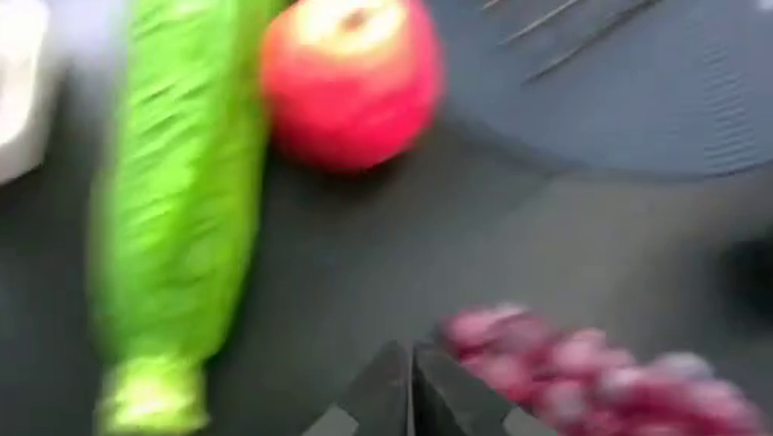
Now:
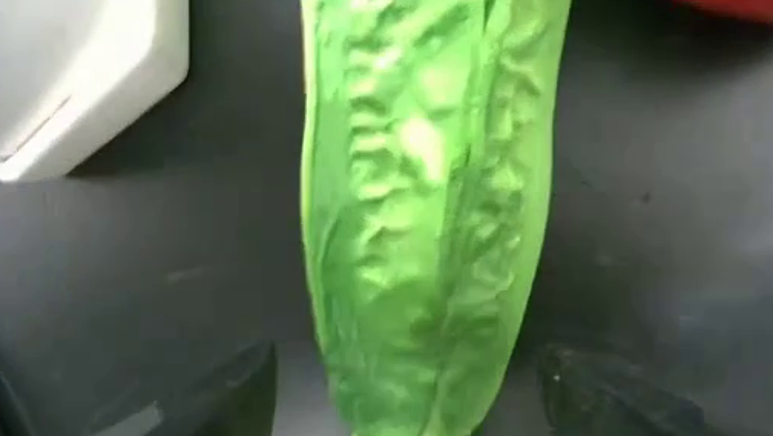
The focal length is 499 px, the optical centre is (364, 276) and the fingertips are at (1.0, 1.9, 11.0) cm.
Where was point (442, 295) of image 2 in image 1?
[180, 249]
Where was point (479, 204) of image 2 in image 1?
[206, 208]
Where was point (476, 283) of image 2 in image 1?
[199, 252]
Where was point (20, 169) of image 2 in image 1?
out of view
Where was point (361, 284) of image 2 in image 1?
[135, 246]
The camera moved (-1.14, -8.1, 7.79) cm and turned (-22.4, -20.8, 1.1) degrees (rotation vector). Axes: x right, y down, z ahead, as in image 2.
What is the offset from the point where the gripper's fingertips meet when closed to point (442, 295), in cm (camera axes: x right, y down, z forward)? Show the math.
In image 1: (180, 249)
Lens distortion: small
With the camera's turn undone = (180, 249) rotated by (22.4, 20.8, -1.1) degrees = (360, 47)
Shift in y = 47 - 295 = -248 px
Pixels from centre = 47 - 276 = -229 px
Depth = (focal length × move down - pixels from centre × move ahead) / shift = (499 × (-8.1) - (-229) × 7.79) / (-248) = (-4041.9 - (-1783.91)) / (-248) = -2257.99 / (-248) = 9.1 cm
Right of the camera = (x - centre x) × depth / focal length = (442 - 364) × 9.1 / 499 = 1.4 cm
Down from the camera = (y - centre y) × depth / focal length = (295 - 276) × 9.1 / 499 = 0.3 cm
From the fingertips = (right, down, depth) - fingertips = (1.4, 0.3, 9.1) - (1.0, 1.9, 11.0) = (0.4, -1.6, -1.9) cm
Is that point where the fingertips would close? no
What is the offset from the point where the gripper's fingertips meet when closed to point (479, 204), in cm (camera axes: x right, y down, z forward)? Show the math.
In image 1: (206, 208)
Lens distortion: small
With the camera's turn undone = (206, 208) rotated by (22.4, 20.8, -1.1) degrees = (383, -5)
Shift in y = -5 - 204 = -209 px
Pixels from centre = -5 - 276 = -281 px
Depth = (focal length × move down - pixels from centre × move ahead) / shift = (499 × (-8.1) - (-281) × 7.79) / (-209) = (-4041.9 - (-2188.99)) / (-209) = -1852.91 / (-209) = 8.9 cm
Right of the camera = (x - centre x) × depth / focal length = (479 - 364) × 8.9 / 499 = 2.1 cm
Down from the camera = (y - centre y) × depth / focal length = (204 - 276) × 8.9 / 499 = -1.3 cm
From the fingertips = (right, down, depth) - fingertips = (2.1, -1.3, 8.9) - (1.0, 1.9, 11.0) = (1.1, -3.2, -2.1) cm
Is that point where the fingertips would close? no
